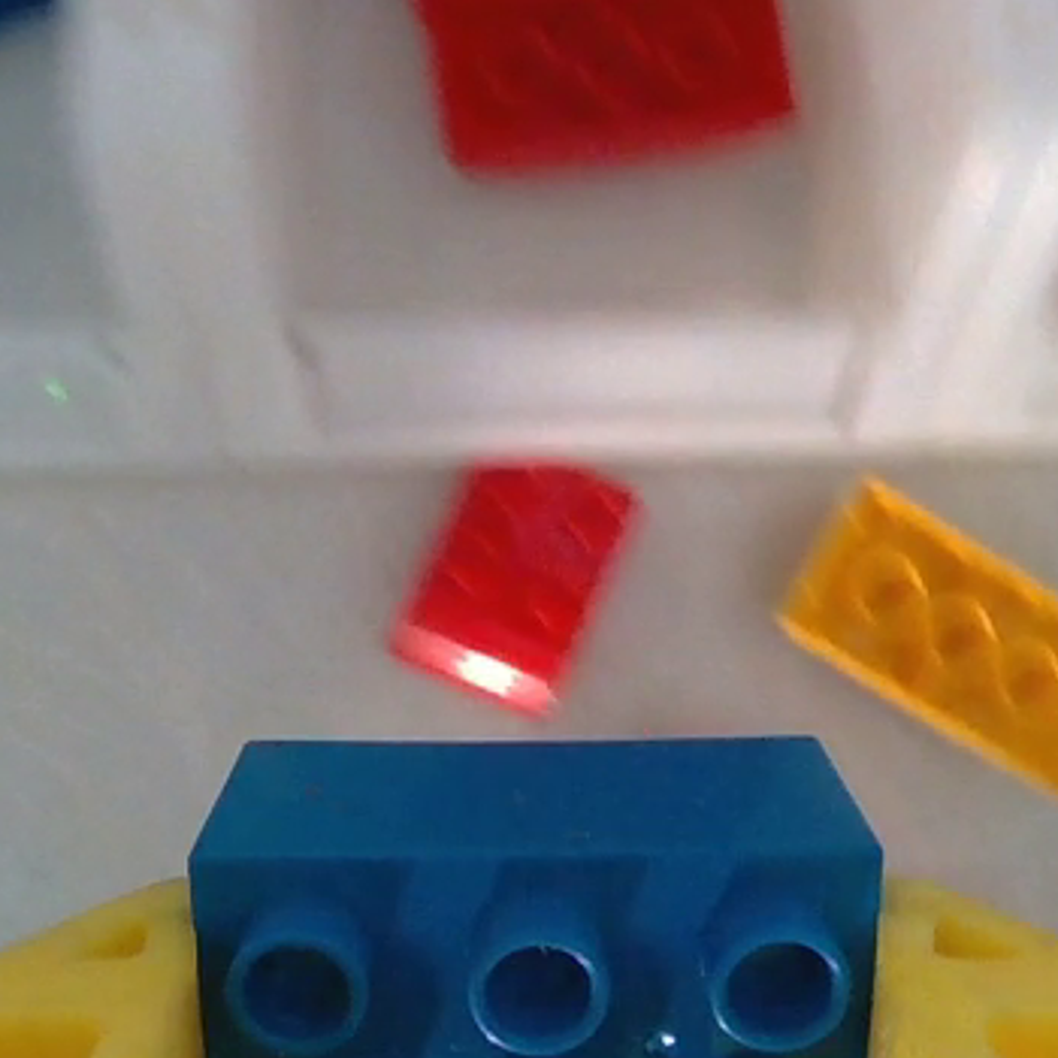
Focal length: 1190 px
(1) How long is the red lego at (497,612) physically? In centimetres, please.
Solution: 4.5 centimeters end to end.
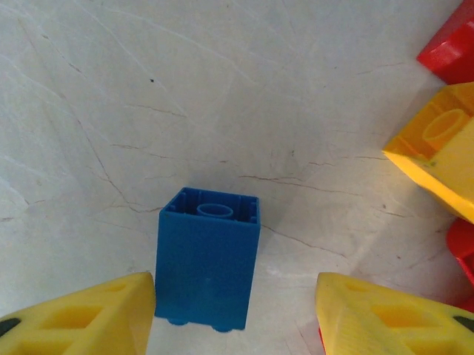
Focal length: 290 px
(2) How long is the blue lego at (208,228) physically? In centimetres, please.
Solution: 4.6 centimeters end to end.
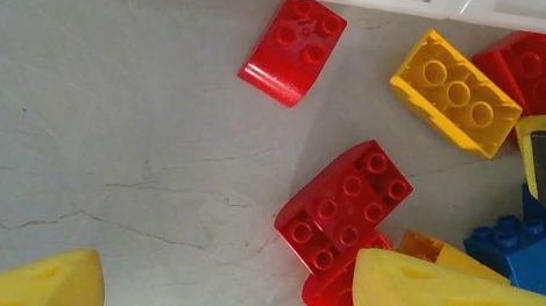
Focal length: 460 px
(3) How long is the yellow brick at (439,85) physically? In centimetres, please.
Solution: 6.3 centimeters end to end.
